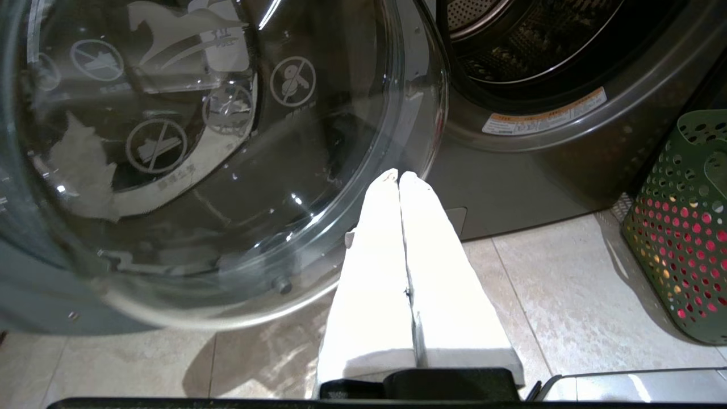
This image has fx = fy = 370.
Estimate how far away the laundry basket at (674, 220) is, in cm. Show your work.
True span: about 40.1 cm
Edge pixels: (674, 130), (674, 321)
Span in the image = 321 - 130 = 191 px
Distance = focal length * true span / span in the image = 370 * 40.1 / 191 = 77.7 cm
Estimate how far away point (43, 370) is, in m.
0.813
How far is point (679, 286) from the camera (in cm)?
75.0
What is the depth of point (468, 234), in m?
0.903
